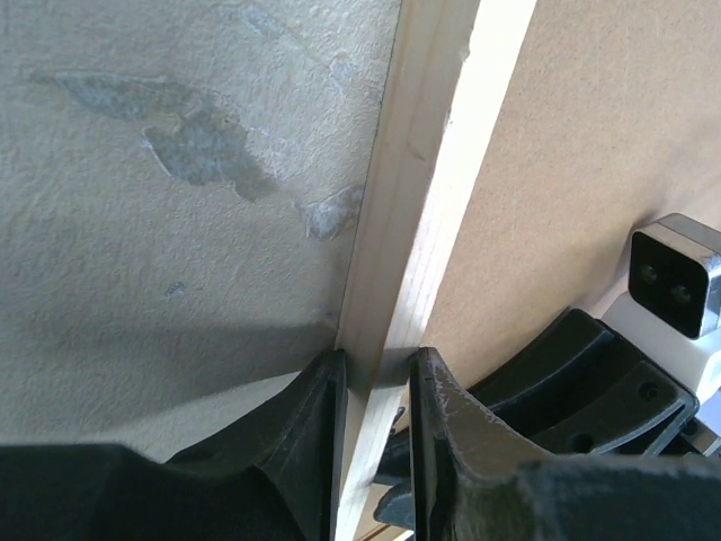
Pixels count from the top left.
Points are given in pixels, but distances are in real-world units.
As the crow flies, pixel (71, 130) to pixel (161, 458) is 9.4 cm.
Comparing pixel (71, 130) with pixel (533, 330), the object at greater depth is pixel (533, 330).
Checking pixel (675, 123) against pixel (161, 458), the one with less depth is pixel (161, 458).
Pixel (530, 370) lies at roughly 21.4 cm from the camera.
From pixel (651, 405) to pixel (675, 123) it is 11.3 cm.
